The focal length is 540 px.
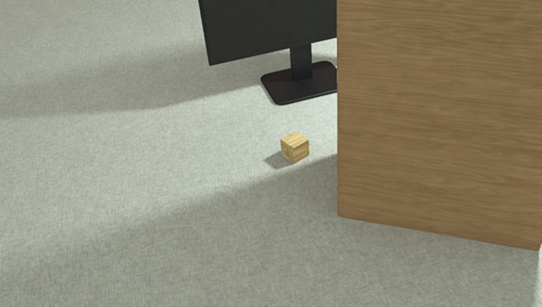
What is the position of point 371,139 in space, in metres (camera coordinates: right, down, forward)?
(0.178, -0.025, 0.953)

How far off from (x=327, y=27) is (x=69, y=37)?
97.2 centimetres

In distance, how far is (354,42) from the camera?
2.787ft

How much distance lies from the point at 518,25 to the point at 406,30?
0.500 ft

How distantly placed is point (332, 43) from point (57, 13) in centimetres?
110.3

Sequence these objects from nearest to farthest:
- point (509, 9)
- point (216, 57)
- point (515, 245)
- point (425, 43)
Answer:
point (509, 9)
point (425, 43)
point (515, 245)
point (216, 57)

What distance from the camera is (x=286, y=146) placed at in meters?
1.237

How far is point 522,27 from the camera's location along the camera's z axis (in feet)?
2.472

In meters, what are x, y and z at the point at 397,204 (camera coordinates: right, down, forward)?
(0.242, 0.097, 1.026)

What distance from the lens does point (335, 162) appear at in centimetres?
123.6

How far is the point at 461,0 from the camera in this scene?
2.485 feet

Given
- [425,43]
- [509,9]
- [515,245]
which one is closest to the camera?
[509,9]

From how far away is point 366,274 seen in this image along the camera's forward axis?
978 mm

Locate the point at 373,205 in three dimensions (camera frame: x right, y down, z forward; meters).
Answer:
(0.200, 0.101, 1.048)

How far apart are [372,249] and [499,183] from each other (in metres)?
0.257

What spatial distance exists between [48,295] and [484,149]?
2.685ft

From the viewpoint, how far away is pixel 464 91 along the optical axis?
2.759ft

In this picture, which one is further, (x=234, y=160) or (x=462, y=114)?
(x=234, y=160)

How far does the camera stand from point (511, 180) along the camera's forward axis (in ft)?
2.994

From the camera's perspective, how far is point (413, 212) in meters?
1.025

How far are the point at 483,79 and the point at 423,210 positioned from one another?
29.6cm

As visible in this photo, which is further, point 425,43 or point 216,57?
point 216,57
